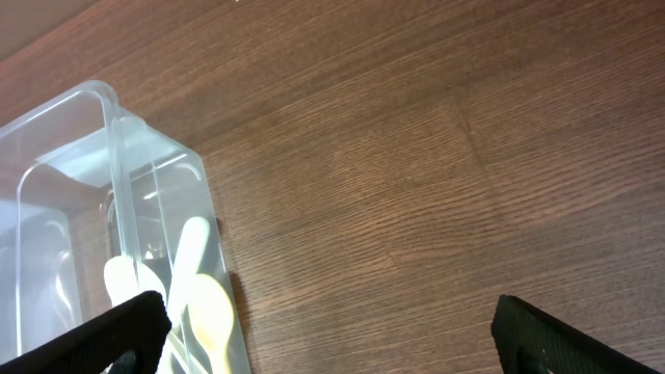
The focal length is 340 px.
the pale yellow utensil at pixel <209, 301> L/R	Left
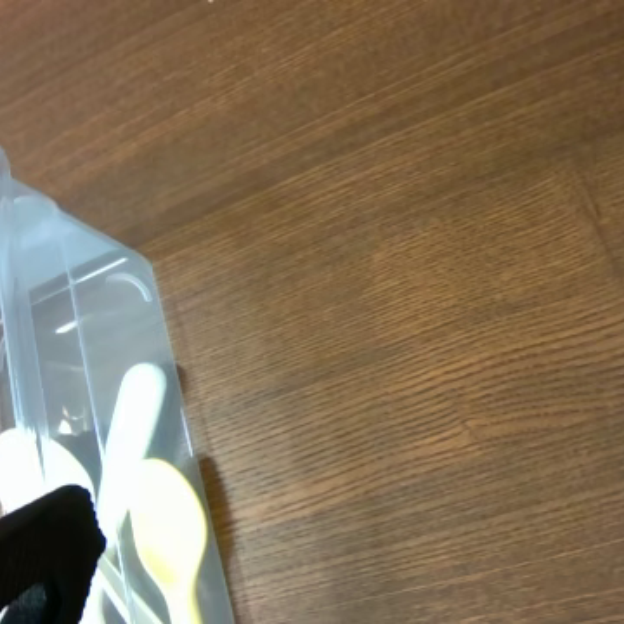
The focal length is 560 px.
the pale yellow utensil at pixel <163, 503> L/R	Left
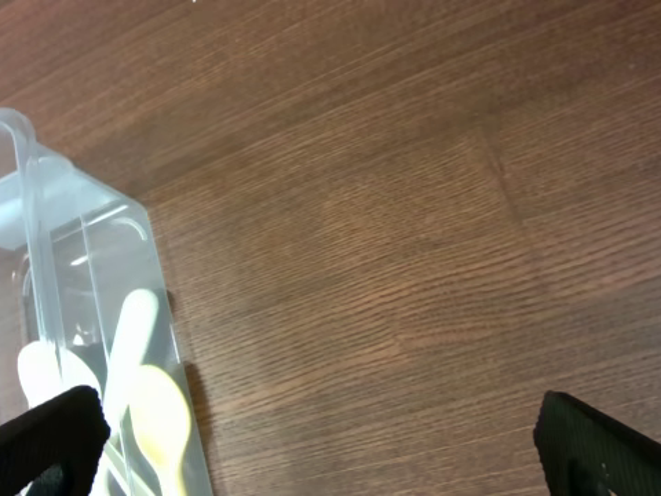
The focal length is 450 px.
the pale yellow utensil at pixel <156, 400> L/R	Left
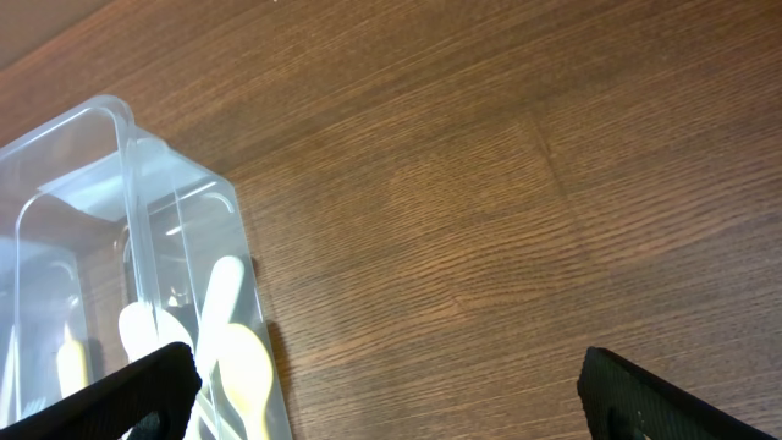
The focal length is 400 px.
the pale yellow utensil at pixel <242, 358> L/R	Left
